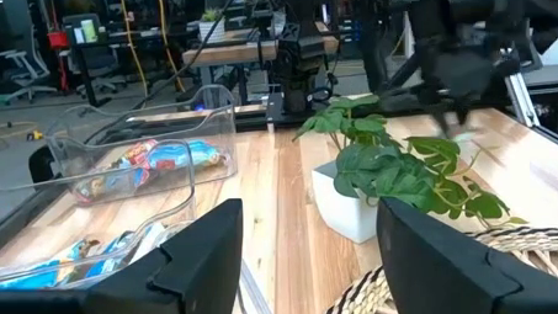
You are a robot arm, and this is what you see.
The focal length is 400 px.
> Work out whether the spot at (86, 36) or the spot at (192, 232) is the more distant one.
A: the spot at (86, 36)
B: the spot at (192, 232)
A
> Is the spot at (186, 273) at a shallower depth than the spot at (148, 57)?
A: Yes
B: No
A
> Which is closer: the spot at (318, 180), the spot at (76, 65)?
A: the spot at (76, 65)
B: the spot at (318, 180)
B
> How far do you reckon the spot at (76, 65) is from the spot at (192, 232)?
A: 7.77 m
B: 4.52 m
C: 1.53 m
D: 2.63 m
B
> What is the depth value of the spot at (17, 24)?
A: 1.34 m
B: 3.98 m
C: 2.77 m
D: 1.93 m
B
